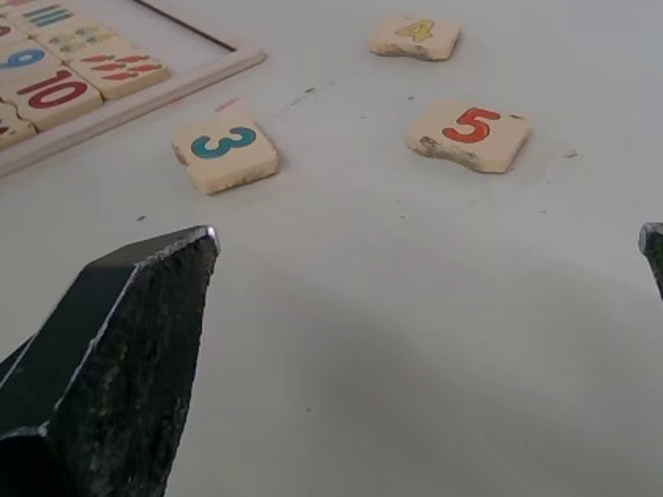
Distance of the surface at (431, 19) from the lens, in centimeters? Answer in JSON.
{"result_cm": 26.8}
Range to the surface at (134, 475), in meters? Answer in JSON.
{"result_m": 0.072}
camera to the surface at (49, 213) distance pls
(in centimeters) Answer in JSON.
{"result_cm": 18.8}
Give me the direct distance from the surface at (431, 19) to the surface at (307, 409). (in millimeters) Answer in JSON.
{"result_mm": 199}
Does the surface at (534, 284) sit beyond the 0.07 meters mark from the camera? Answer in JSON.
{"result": true}
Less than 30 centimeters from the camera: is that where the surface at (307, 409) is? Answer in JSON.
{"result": true}
